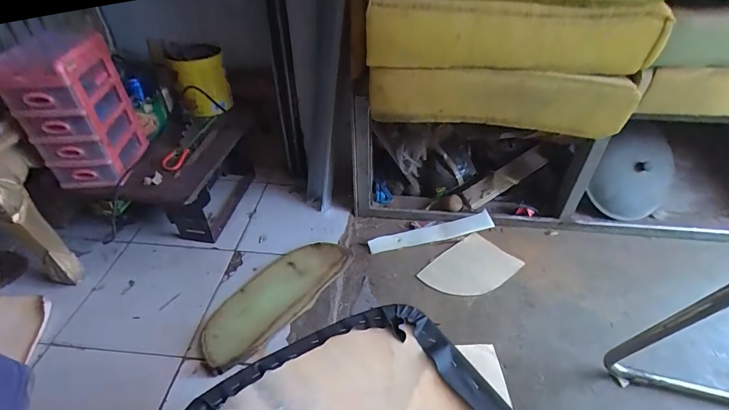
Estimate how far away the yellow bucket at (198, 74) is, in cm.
95.7
